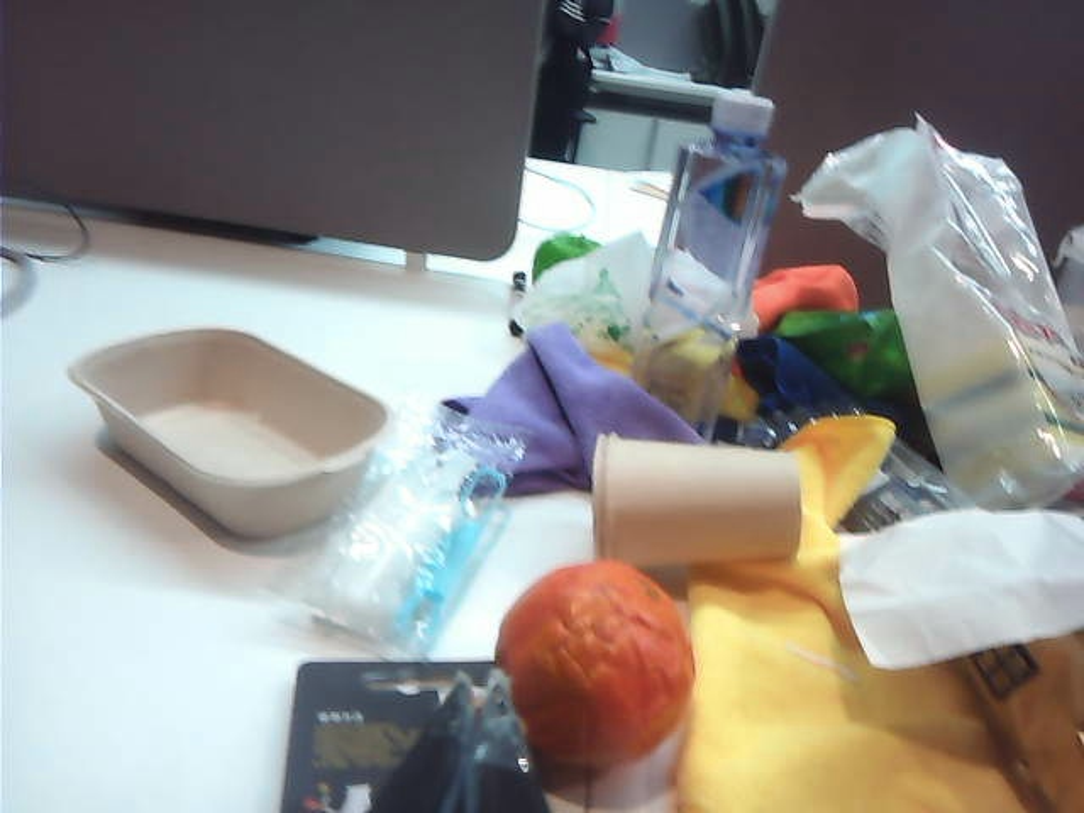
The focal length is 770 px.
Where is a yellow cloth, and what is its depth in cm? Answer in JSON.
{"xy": [807, 729], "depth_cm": 31.6}
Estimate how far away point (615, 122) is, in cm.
302.6
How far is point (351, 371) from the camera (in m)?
0.560
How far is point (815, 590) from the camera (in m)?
0.383
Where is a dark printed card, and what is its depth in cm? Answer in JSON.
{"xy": [363, 712], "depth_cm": 30.0}
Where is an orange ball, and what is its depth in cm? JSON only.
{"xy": [593, 644], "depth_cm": 26.9}
